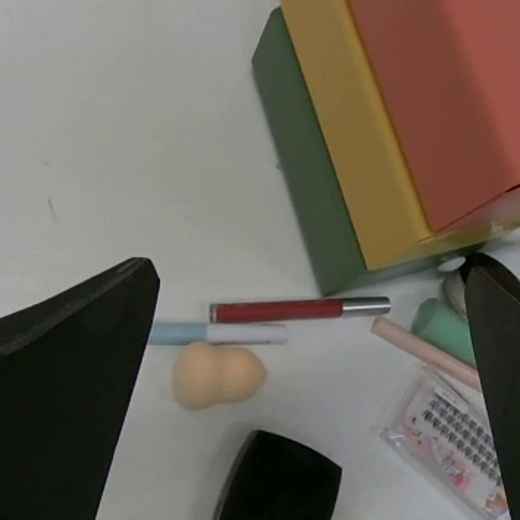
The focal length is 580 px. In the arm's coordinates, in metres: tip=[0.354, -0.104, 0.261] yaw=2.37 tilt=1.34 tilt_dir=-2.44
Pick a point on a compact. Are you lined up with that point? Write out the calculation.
Compact: pixel (278, 494)
Going straight down, the gripper lands at: (173, 386)
Offset right in the picture ~ 0.069 m
Offset up in the picture ~ -0.058 m
Picture right, in the arm's axes = (cos(yaw), sin(yaw)) = (cos(2.37), sin(2.37)) = (-0.717, 0.697)
Picture up, in the arm's axes = (-sin(yaw), cos(yaw)) = (-0.697, -0.717)
Move = offset right * picture right + offset up * picture up = 0.069 * (-0.717, 0.697) + (-0.058) * (-0.697, -0.717) = (-0.009, 0.090) m
New position = tip + move = (0.354, -0.104) + (-0.009, 0.090) = (0.345, -0.014) m
Distance to move = sqrt((-0.009)**2 + 0.090**2) = 0.090 m
Lined up (within 0.02 m)? 0.090 >= 0.02, so no
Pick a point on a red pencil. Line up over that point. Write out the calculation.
Red pencil: pixel (298, 310)
Going straight down, the gripper lands at: (173, 386)
Offset right in the picture ~ 0.079 m
Offset up in the picture ~ 0.058 m
Picture right, in the arm's axes = (cos(yaw), sin(yaw)) = (cos(2.37), sin(2.37)) = (-0.717, 0.697)
Picture up, in the arm's axes = (-sin(yaw), cos(yaw)) = (-0.697, -0.717)
Move = offset right * picture right + offset up * picture up = 0.079 * (-0.717, 0.697) + 0.058 * (-0.697, -0.717) = (-0.097, 0.013) m
New position = tip + move = (0.354, -0.104) + (-0.097, 0.013) = (0.257, -0.091) m
Distance to move = sqrt((-0.097)**2 + 0.013**2) = 0.098 m
Lined up before moving (within 0.02 m)? 0.098 >= 0.02, so no
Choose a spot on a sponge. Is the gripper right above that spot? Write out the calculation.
Sponge: pixel (215, 373)
Going straight down, the gripper lands at: (173, 386)
Offset right in the picture ~ 0.021 m
Offset up in the picture ~ 0.007 m
Picture right, in the arm's axes = (cos(yaw), sin(yaw)) = (cos(2.37), sin(2.37)) = (-0.717, 0.697)
Picture up, in the arm's axes = (-sin(yaw), cos(yaw)) = (-0.697, -0.717)
Move = offset right * picture right + offset up * picture up = 0.021 * (-0.717, 0.697) + 0.007 * (-0.697, -0.717) = (-0.020, 0.010) m
New position = tip + move = (0.354, -0.104) + (-0.020, 0.010) = (0.334, -0.094) m
Distance to move = sqrt((-0.020)**2 + 0.010**2) = 0.022 m
Lined up (within 0.02 m)? 0.022 >= 0.02, so no
